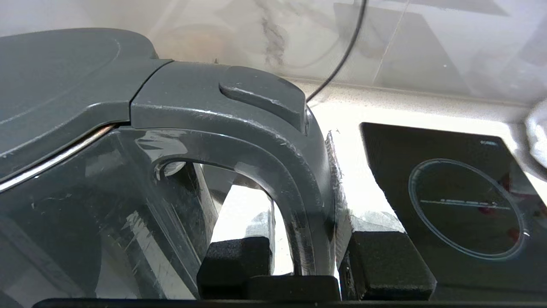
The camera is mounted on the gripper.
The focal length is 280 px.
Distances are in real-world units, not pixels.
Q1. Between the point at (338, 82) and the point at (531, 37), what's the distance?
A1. 35.0 cm

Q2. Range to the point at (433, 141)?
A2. 56.2 cm

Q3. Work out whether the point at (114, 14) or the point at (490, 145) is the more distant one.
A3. the point at (490, 145)

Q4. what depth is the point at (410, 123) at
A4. 58.9 cm

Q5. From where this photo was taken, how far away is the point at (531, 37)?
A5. 50.0 cm

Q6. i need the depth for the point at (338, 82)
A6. 58.9 cm

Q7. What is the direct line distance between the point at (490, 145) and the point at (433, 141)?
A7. 12.9 cm

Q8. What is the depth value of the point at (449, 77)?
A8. 56.9 cm

